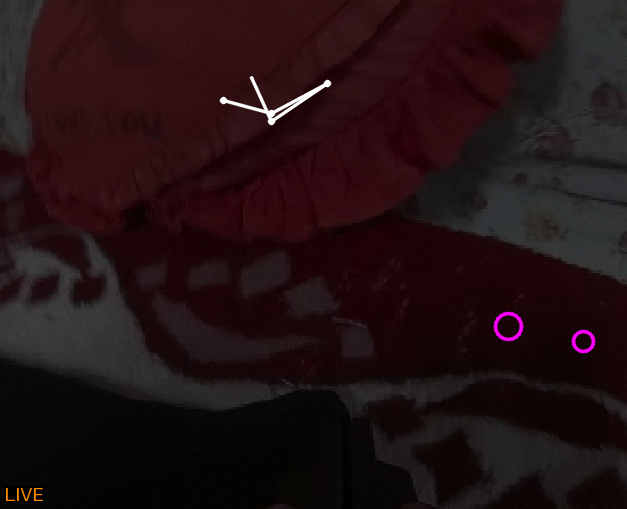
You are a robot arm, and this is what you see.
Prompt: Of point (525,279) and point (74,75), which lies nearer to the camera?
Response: Point (525,279)

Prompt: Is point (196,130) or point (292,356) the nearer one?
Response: Point (292,356)

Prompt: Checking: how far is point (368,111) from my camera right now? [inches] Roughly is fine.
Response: Around 8 in

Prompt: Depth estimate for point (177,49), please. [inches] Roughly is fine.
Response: Around 8 in

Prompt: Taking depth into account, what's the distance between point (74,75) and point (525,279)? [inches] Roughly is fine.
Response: Around 12 in

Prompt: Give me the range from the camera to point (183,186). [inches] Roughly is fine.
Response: Around 9 in

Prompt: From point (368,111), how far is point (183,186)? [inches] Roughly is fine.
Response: Around 4 in

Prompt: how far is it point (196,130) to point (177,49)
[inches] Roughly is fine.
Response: Around 2 in

